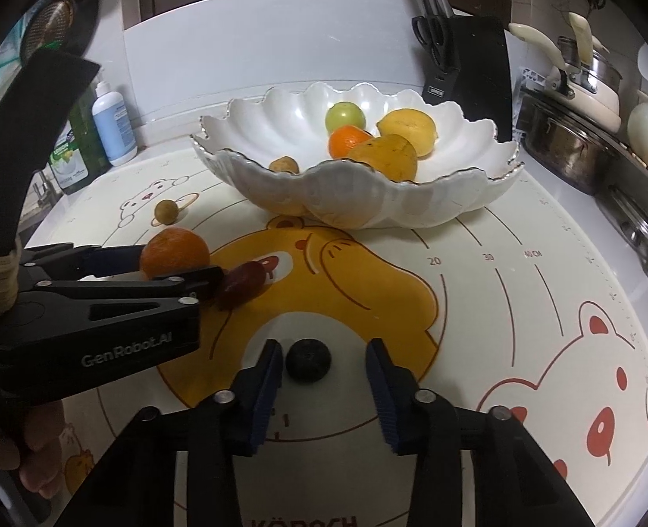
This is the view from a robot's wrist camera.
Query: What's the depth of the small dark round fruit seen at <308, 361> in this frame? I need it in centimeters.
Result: 11.3 centimeters
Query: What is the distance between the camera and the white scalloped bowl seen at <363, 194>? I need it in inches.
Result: 4.8 inches
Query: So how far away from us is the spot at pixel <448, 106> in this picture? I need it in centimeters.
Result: 25.6 centimeters
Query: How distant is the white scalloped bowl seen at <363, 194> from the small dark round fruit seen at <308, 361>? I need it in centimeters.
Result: 8.1 centimeters
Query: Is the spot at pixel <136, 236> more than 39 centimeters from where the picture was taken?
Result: nope
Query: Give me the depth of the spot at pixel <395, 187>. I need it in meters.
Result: 0.118 meters
